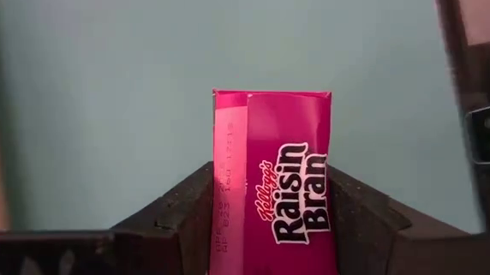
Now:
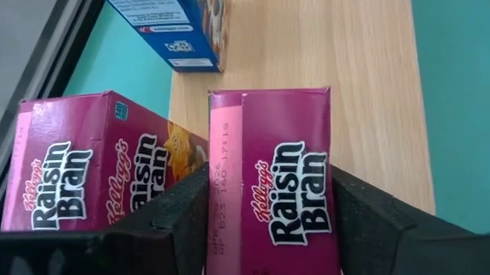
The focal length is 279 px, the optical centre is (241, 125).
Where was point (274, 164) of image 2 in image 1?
moved
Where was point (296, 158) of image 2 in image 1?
moved
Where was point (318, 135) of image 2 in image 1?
moved
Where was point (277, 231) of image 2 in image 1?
moved
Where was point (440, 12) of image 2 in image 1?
[50, 63]
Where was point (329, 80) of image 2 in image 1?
out of view
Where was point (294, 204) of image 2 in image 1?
moved
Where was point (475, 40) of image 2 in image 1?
[81, 85]
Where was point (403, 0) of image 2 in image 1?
out of view
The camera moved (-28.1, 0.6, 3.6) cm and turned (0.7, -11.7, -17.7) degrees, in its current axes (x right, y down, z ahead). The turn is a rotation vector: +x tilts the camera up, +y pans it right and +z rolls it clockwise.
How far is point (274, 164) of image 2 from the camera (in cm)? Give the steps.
Match in image 1: it moved, so can't triangulate
Depth by eye: about 8.4 cm
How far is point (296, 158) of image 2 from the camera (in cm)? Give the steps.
Match in image 1: it moved, so can't triangulate
Depth by eye: about 8.4 cm
